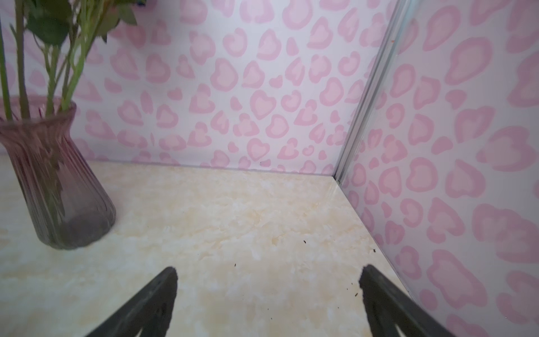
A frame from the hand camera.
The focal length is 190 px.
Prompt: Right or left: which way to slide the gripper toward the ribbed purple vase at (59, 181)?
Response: left

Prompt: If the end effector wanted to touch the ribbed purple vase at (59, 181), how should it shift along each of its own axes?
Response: 29.2 cm left, 4.6 cm down and 17.1 cm forward

